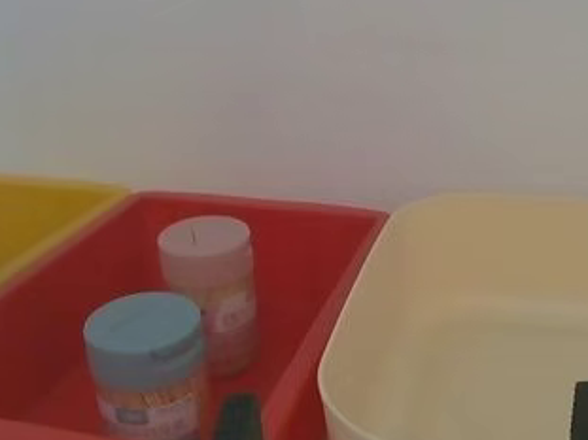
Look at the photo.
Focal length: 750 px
Say the depth of pixel (x=227, y=365). Use a full sentence.
Looking through the camera, pixel (x=227, y=365) is about 39.3 cm away.

Measure the straight-line distance from pixel (x=432, y=314) to pixel (x=10, y=112). Use a full sentence.
The distance separating pixel (x=432, y=314) and pixel (x=10, y=112) is roughly 34.1 cm.

How far is pixel (x=371, y=388) away from pixel (x=114, y=263)? Use a full sentence.
The Euclidean distance from pixel (x=371, y=388) to pixel (x=114, y=263) measures 17.4 cm.

Which one is less deep in the scene, pixel (x=55, y=84) or pixel (x=114, y=263)? Use a full sentence.
Of pixel (x=55, y=84) and pixel (x=114, y=263), the shallower in depth is pixel (x=114, y=263).

In terms of depth, which comes first from the camera: pixel (x=432, y=314) or pixel (x=10, y=112)? Use a full sentence.
Between pixel (x=432, y=314) and pixel (x=10, y=112), the lens is nearest to pixel (x=432, y=314).

How far away does pixel (x=371, y=388) sit from the point where this was shot? Use a full sentence.
The depth at pixel (x=371, y=388) is 36.3 cm.

What's the camera depth reading for pixel (x=524, y=212)? Use a full sentence.
The camera sees pixel (x=524, y=212) at a depth of 41.1 cm.

What distance is there between pixel (x=55, y=84) and pixel (x=227, y=365)? Use a full sentence.
Pixel (x=55, y=84) and pixel (x=227, y=365) are 26.2 cm apart.

